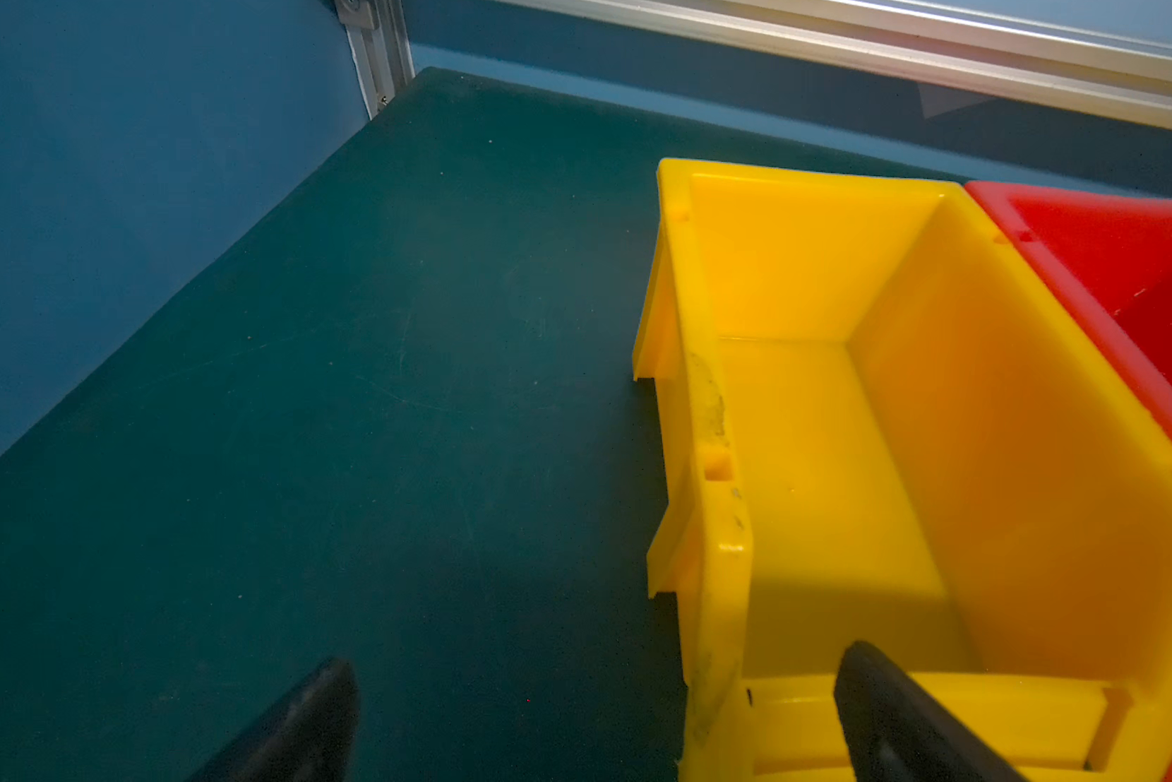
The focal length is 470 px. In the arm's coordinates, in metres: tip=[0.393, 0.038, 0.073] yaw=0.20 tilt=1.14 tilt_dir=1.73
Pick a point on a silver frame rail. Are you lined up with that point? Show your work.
Silver frame rail: pixel (800, 14)
Where the gripper would land if lowered straight down: (569, 705)
Error right in the picture ≈ 0.127 m
Error up in the picture ≈ 0.314 m
Picture right, in the arm's axes = (cos(yaw), sin(yaw)) = (cos(0.20), sin(0.20)) = (0.980, 0.199)
Picture up, in the arm's axes = (-sin(yaw), cos(yaw)) = (-0.199, 0.980)
Move = error right × picture right + error up × picture up = 0.127 × (0.980, 0.199) + 0.314 × (-0.199, 0.980) = (0.062, 0.333) m
Target = tip + move = (0.393, 0.038) + (0.062, 0.333) = (0.455, 0.371) m
Length of the move = √(0.062² + 0.333²) = 0.339 m
Lined up (within 0.02 m)? 0.339 ≥ 0.02, so no
